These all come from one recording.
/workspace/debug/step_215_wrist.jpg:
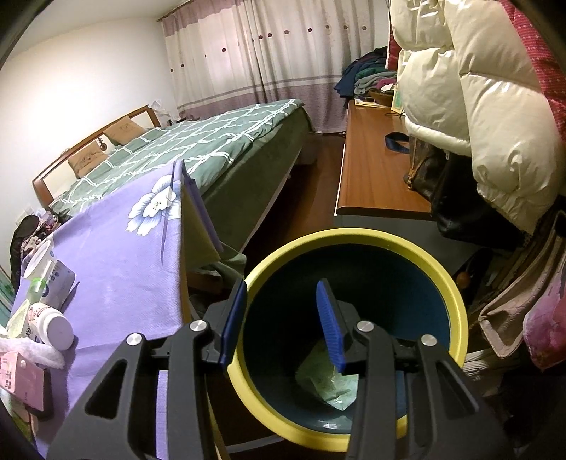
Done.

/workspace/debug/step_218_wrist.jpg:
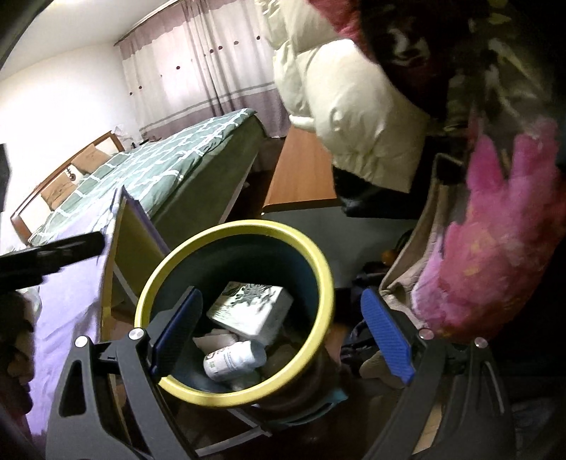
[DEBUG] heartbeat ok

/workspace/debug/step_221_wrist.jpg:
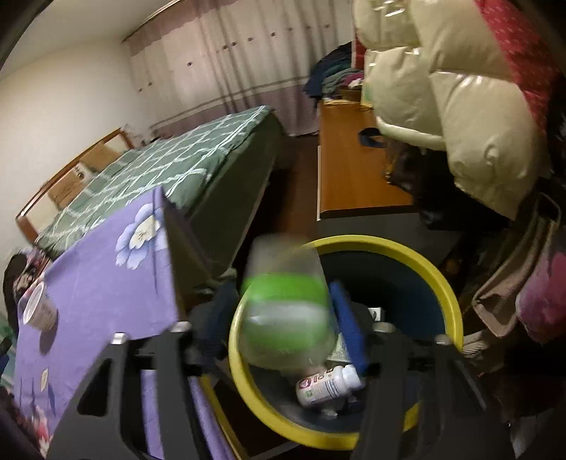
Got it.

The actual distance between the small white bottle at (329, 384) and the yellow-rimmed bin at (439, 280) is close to 17 centimetres.
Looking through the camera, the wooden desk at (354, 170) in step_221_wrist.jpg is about 61 centimetres away.
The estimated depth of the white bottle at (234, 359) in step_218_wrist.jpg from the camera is 24 centimetres.
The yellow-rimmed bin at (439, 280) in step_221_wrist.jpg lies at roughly 18 centimetres from the camera.
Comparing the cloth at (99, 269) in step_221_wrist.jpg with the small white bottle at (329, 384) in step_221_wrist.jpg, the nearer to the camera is the small white bottle.
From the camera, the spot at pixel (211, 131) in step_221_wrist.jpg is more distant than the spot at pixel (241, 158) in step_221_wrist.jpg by 41 centimetres.
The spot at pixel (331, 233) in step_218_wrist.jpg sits 56 centimetres from the camera.
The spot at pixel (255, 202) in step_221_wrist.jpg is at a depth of 123 centimetres.
